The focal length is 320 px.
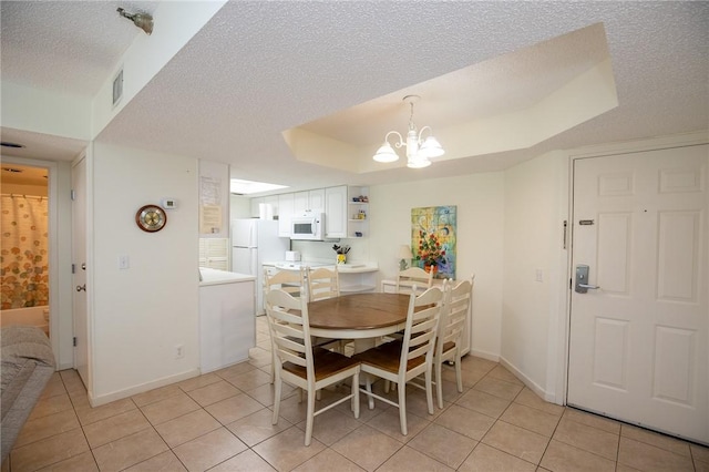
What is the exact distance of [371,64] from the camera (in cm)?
138

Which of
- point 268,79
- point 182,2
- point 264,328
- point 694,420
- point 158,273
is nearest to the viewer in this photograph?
point 182,2

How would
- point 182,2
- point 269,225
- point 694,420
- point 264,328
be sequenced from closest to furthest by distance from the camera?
point 182,2, point 694,420, point 264,328, point 269,225

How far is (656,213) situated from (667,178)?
0.81 ft

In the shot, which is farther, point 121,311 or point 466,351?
point 466,351

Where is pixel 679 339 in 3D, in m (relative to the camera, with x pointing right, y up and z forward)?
(2.26, -0.72, 2.21)

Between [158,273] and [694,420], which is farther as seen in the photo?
[158,273]

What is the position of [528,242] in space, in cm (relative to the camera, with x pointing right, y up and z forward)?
(165, -6, 301)

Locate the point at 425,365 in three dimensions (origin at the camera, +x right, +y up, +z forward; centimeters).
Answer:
(54, -97, 239)

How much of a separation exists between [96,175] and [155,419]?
1952mm

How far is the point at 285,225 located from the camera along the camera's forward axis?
5.46 metres

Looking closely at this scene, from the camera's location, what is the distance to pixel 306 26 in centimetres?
112

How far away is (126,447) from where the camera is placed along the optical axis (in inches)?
81.1

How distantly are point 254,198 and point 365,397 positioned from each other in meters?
4.75

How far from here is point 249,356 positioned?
3.57m

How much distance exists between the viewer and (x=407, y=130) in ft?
10.2

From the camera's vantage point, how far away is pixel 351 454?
1996mm

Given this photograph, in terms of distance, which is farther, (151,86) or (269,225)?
(269,225)

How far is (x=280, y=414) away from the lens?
2.44m

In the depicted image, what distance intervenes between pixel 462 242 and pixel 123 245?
340cm

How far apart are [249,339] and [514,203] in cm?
318

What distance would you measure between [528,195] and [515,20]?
2.26 metres

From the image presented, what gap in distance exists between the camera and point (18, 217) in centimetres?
459
